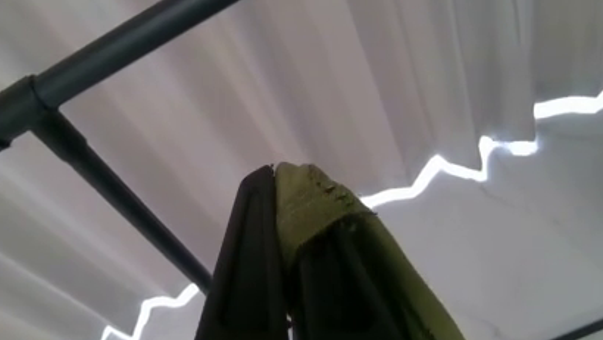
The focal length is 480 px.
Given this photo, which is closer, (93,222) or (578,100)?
(93,222)

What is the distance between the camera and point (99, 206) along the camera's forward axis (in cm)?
117.6

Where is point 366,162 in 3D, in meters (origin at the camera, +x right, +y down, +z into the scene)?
(0.181, -0.019, 1.388)

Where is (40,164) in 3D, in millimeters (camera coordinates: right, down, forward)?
(-604, -15, 1036)

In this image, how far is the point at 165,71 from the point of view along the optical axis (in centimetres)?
101.0

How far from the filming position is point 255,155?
123.9cm

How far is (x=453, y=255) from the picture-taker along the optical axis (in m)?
1.35

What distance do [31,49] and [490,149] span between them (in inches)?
48.96

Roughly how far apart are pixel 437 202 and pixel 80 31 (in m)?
1.07

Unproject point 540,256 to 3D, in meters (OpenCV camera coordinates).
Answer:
(0.595, 0.221, 1.272)

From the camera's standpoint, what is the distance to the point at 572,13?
4.133 ft

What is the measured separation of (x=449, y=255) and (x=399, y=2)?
678mm

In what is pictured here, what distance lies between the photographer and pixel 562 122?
149.7cm

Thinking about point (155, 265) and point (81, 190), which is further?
point (155, 265)

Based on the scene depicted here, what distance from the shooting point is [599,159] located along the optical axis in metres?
1.39

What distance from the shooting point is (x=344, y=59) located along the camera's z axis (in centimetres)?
113.9

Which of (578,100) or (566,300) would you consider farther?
(578,100)

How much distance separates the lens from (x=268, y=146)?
48.76 inches

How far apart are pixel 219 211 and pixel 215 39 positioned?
508mm

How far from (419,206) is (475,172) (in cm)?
18.7

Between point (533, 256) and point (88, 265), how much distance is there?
47.04 inches
